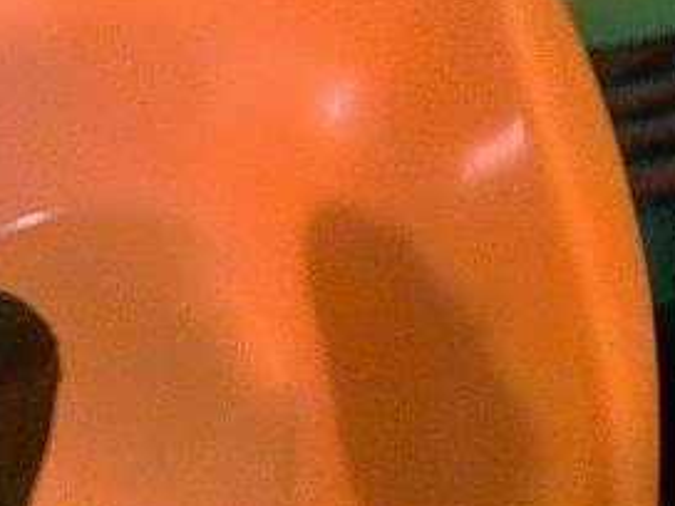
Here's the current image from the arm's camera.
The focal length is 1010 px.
Question: how much behind the spot at (586, 142) is the spot at (648, 60)
I need it in centimetres.
Answer: about 4.6cm

Question: Calculate the distance from the spot at (586, 142) to the spot at (554, 279). I need it in centimetres.
Answer: about 1.3cm

Question: Report the depth value at the spot at (544, 313). I need it in centimetres.
Answer: about 9.1cm

Question: Say the depth of the spot at (599, 336). I need it in centimetres.
Answer: about 8.3cm

Question: distance camera the spot at (562, 182)
I need it in centimetres.
Answer: about 8.9cm

Question: How far off is the spot at (599, 336) from the spot at (619, 212), in centimetres?
Answer: about 1.2cm

